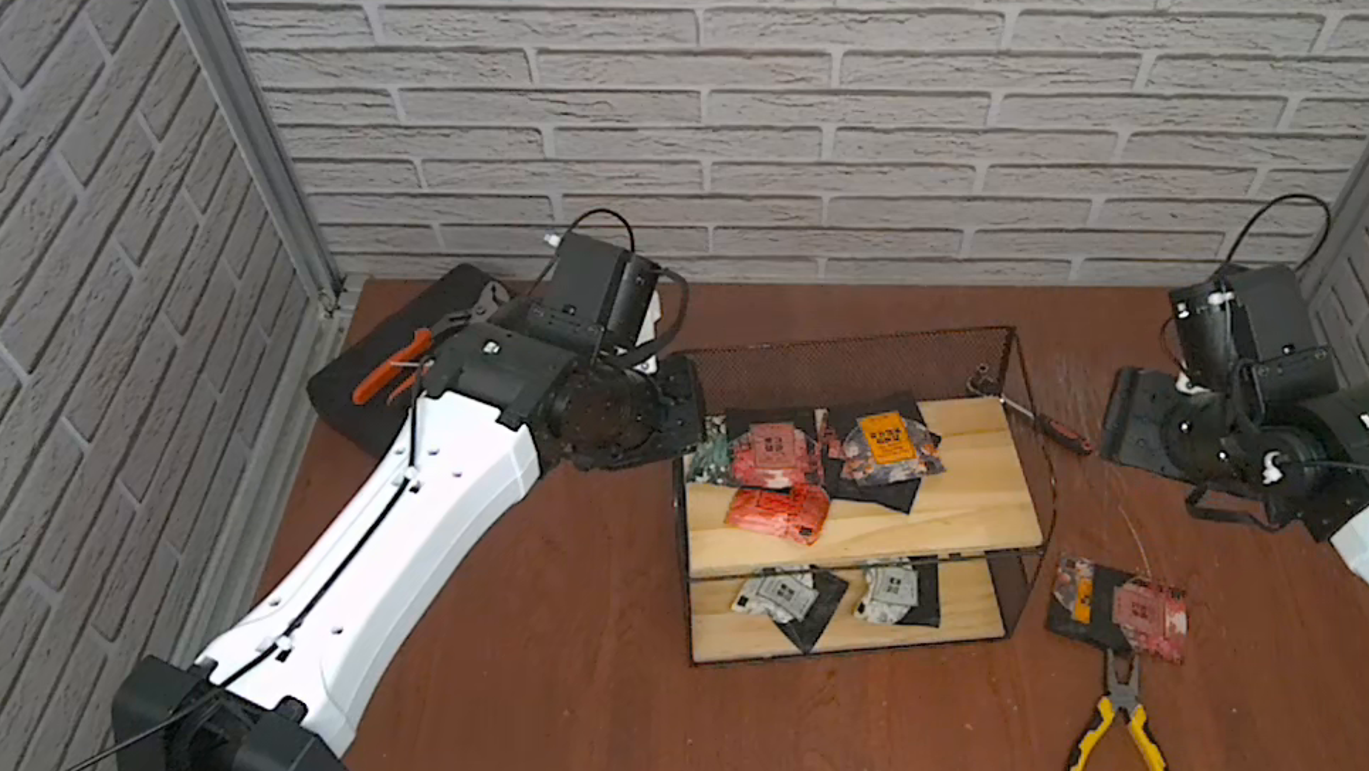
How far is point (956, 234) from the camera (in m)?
1.217
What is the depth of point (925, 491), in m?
0.852
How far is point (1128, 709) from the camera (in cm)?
89.2
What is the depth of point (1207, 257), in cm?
123.7
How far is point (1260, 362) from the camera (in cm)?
55.1
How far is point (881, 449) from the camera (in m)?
0.862
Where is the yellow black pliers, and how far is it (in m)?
(1121, 668), 0.923 m
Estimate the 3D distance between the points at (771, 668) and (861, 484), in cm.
21.0
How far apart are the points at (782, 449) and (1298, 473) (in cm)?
44.0
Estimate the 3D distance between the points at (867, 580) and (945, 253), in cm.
46.3
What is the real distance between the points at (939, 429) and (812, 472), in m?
0.123
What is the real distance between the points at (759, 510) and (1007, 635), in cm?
28.5
